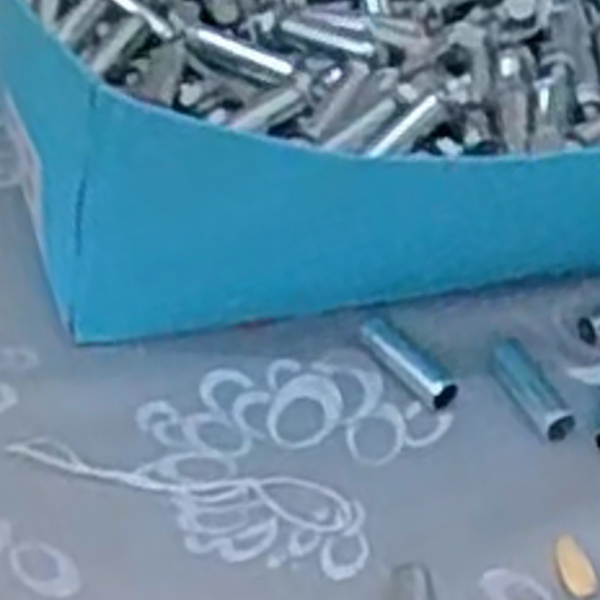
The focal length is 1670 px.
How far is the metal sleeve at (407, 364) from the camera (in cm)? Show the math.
Edges: (364, 320), (452, 404)
Actual size ≈ 3.9 cm
Apparent size = sqrt((452 - 364)^2 + (404 - 320)^2) = 122 px
Distance = focal length * actual size / apparent size = 1670 * 3.9 / 122 = 53.4 cm
